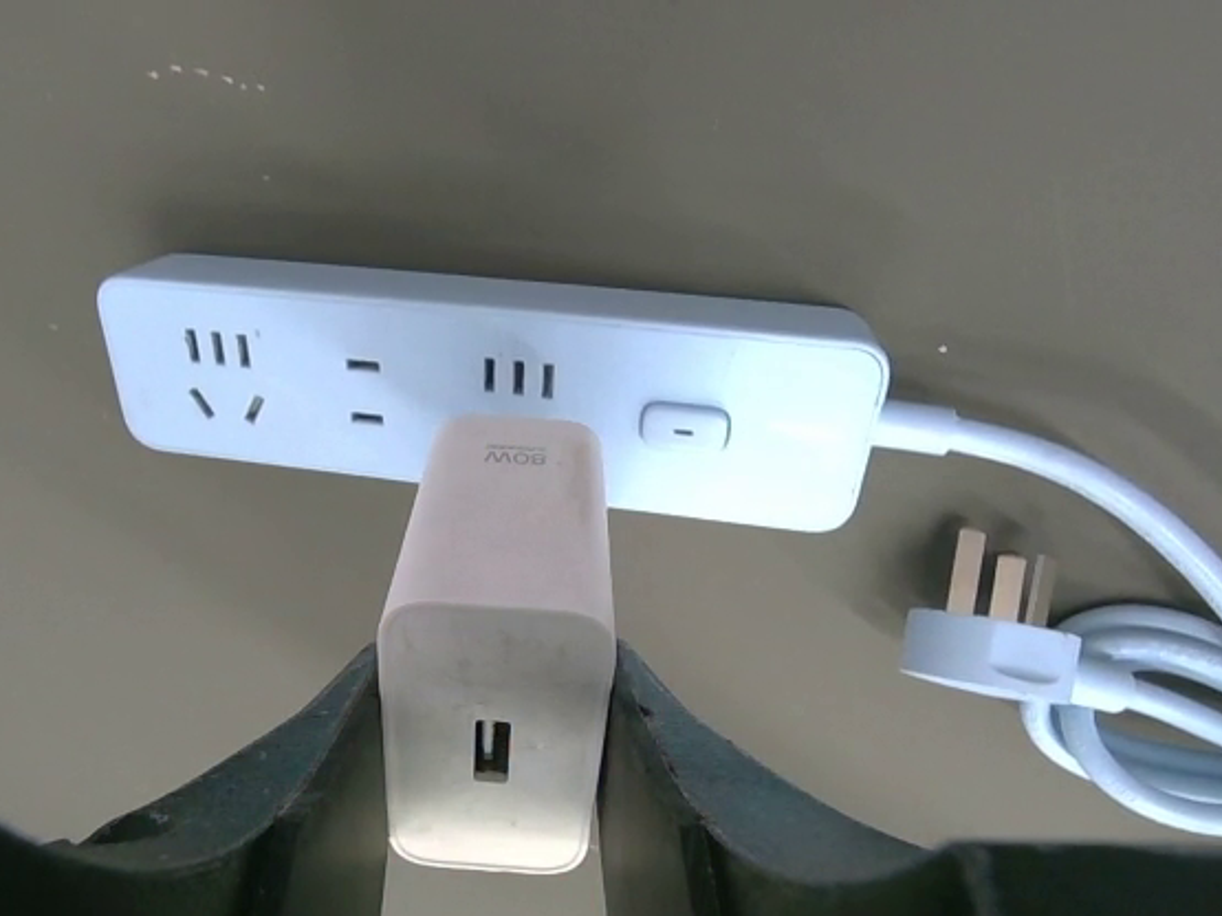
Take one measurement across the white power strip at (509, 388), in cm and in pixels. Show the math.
Actual size ≈ 17.2 cm
Edges: (109, 348), (874, 425)
Size in the image = √((874 - 109)² + (425 - 348)²) = 769 px
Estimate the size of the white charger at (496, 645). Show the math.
Actual size ≈ 7.3 cm
Edges: (482, 867), (511, 419)
Size in the image = √((511 - 482)² + (867 - 419)²) = 449 px
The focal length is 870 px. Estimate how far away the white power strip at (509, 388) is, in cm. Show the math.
Distance = focal length · actual size / size in the image = 870 · 17.2 / 769 = 19.5 cm
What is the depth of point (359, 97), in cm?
18.7
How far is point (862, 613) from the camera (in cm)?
22.7
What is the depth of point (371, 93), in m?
0.19
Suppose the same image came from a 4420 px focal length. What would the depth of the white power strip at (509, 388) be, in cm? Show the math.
Distance = focal length · actual size / size in the image = 4420 · 17.2 / 769 = 98.9 cm
